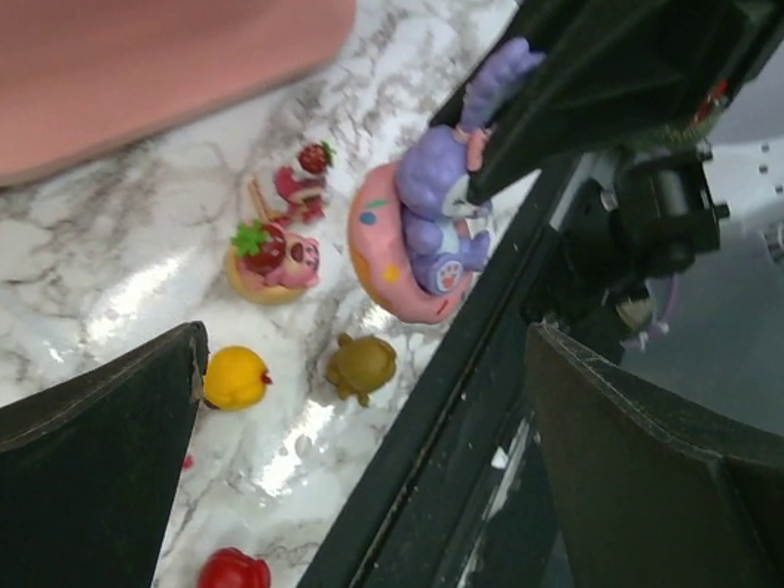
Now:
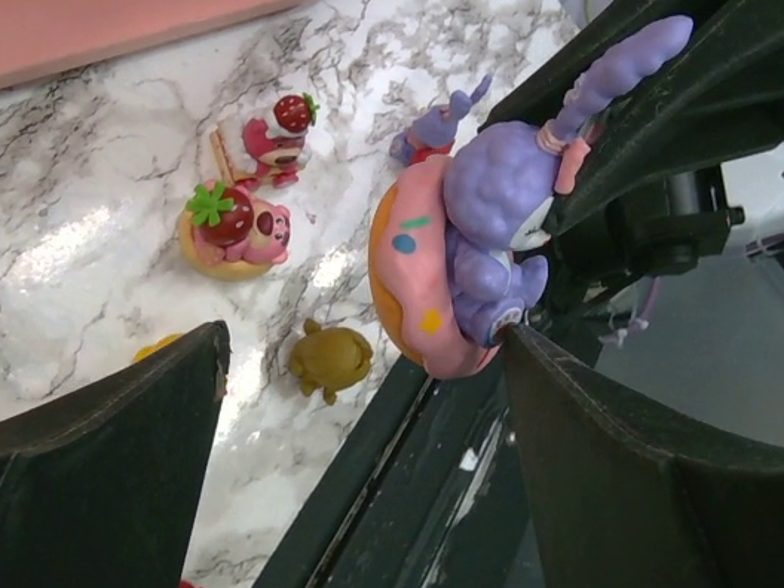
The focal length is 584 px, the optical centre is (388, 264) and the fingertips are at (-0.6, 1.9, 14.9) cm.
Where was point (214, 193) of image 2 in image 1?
[253, 229]
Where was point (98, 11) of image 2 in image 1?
[153, 93]
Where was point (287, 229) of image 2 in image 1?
[316, 256]
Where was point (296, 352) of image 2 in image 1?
[332, 363]
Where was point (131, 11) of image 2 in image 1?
[179, 90]
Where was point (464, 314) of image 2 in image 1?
[419, 270]
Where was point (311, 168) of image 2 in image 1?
[335, 205]
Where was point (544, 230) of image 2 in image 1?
[470, 202]
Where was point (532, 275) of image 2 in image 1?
[477, 243]
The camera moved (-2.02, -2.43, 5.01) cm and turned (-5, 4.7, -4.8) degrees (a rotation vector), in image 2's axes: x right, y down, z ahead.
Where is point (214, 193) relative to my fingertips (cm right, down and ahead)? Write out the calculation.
In image 1: (253, 229)
Lens distortion: small
Without the rotation = (253, 229) rotated by (5, -4.7, 4.8) degrees = (206, 162)
Parallax in y = 162 − 193 = -31 px
Pixels from centre = 162 − 264 = -102 px
Depth = (focal length × move down − pixels from centre × move ahead) / parallax = (584 × (-2.43) − (-102) × 5.01) / (-31) = (-1419.12 − (-511.02)) / (-31) = -908.1 / (-31) = 29.3 cm
Right of the camera = (x − centre x) × depth / focal length = (214 − 388) × 29.3 / 584 = -8.7 cm
Down from the camera = (y − centre y) × depth / focal length = (193 − 264) × 29.3 / 584 = -3.6 cm
From the fingertips = (right, down, depth) − fingertips = (-8.7, -3.6, 29.3) − (-0.6, 1.9, 14.9) = (-8.1, -5.5, 14.4) cm
Between the fingers? no
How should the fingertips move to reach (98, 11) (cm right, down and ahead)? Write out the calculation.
In image 1: (153, 93)
Lens distortion: small
Without the rotation = (153, 93) rotated by (5, -4.7, 4.8) degrees = (105, 6)
Parallax in x = 105 − 98 = 7 px, too small to triangulate
Estimated depth ≈ 30.8 cm
Right of the camera ≈ -15.5 cm
Down from the camera ≈ -13.5 cm
From the fingertips = (right, down, depth) − fingertips = (-15.5, -13.5, 30.8) − (-0.6, 1.9, 14.9) = (-14.9, -15.4, 15.9) cm
Between the fingers? no
